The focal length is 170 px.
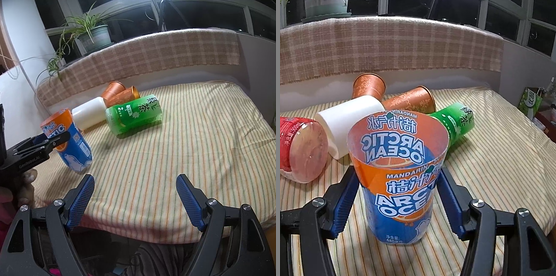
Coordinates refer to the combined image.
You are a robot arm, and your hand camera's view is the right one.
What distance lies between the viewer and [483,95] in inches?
17.45

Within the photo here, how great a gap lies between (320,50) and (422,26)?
24.2 cm

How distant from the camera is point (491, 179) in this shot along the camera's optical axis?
0.24m

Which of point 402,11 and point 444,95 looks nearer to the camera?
point 444,95

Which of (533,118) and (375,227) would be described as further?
(533,118)

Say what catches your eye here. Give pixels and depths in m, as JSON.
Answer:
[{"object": "striped bedcover", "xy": [504, 162], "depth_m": 0.267}, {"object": "checked blanket", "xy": [355, 49], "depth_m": 0.309}]

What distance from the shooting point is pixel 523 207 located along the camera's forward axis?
0.20 metres

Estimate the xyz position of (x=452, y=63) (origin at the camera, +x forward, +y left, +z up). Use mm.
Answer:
(438, -106, 212)

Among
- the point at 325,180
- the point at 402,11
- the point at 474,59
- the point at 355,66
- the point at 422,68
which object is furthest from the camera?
the point at 402,11

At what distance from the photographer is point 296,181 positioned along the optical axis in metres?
0.16

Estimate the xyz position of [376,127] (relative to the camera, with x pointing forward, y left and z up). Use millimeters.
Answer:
(124, 32, 8)

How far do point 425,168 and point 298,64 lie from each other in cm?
36.4

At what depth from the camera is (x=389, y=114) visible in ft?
0.41

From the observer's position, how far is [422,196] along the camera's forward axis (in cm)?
9.9

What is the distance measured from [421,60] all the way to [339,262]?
0.43 m

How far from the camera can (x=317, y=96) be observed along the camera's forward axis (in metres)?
0.34

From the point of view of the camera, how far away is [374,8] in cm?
81.3

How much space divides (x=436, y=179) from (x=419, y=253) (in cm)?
10.6
